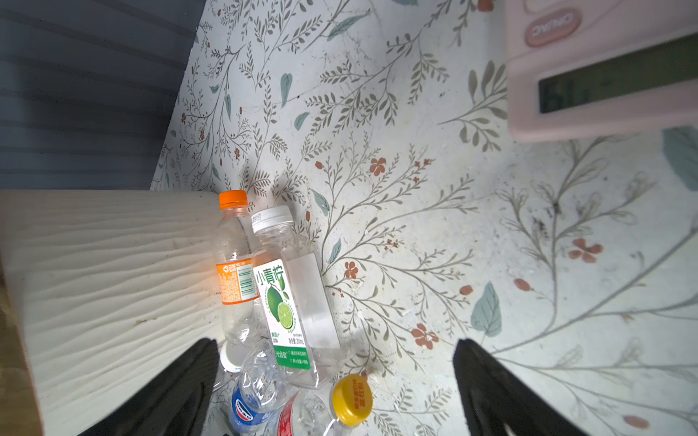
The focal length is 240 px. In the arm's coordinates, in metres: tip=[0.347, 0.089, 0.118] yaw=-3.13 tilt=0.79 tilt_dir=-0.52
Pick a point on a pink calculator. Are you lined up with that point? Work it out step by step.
Pink calculator: pixel (602, 59)
Where the gripper would land if lowered straight down: (432, 276)
Gap right in the image ~ 0.072 m
Gap up in the image ~ 0.104 m
Image right, in the arm's axes = (cos(yaw), sin(yaw)) = (cos(-3.13), sin(-3.13)) = (-1.000, -0.012)
Image up, in the arm's axes = (-sin(yaw), cos(yaw)) = (0.012, -1.000)
Move = gap right * image right + gap up * image up = 0.072 * (-1.000, -0.012) + 0.104 * (0.012, -1.000) = (-0.071, -0.105) m
Goal = tip + move = (0.347, 0.089) + (-0.071, -0.105) = (0.276, -0.016) m
Distance to move = sqrt((-0.071)**2 + (-0.105)**2) = 0.127 m
Lined up (within 0.02 m)? 0.127 >= 0.02, so no
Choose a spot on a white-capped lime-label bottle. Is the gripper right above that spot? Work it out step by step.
White-capped lime-label bottle: pixel (270, 273)
Where the gripper would land if lowered straight down: (432, 276)
Gap right in the image ~ -0.134 m
Gap up in the image ~ -0.015 m
Image right, in the arm's axes = (cos(yaw), sin(yaw)) = (cos(-3.13), sin(-3.13)) = (-1.000, -0.012)
Image up, in the arm's axes = (-sin(yaw), cos(yaw)) = (0.012, -1.000)
Move = gap right * image right + gap up * image up = -0.134 * (-1.000, -0.012) + (-0.015) * (0.012, -1.000) = (0.134, 0.017) m
Goal = tip + move = (0.347, 0.089) + (0.134, 0.017) = (0.481, 0.106) m
Distance to move = sqrt(0.134**2 + 0.017**2) = 0.135 m
Lined up (within 0.02 m)? 0.135 >= 0.02, so no
